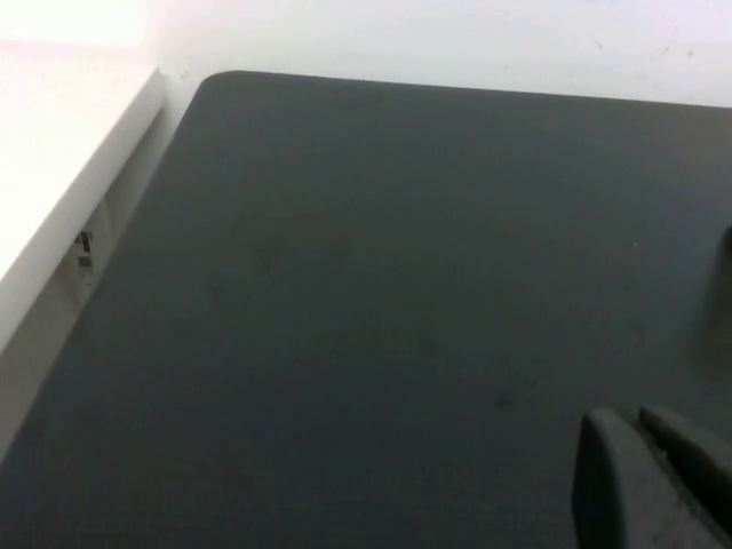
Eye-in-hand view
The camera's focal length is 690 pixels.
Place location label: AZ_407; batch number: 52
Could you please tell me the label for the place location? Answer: The place location label is AZ_407.
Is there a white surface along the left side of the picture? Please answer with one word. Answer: Yes
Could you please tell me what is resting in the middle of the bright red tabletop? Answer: The large flat surface is actually dark grey or black rather than red, and nothing is resting in the middle of it.
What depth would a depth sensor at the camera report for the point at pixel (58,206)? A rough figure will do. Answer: Estimated at 41cm.
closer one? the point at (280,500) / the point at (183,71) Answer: Should be the point at (280,500).
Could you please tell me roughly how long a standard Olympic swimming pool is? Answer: About 50 metres
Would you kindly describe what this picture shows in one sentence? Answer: A mostly empty, dark flat surface sits beside a white surface on the left and in front of a white wall, with part of a dark gripper visible at the lower right.
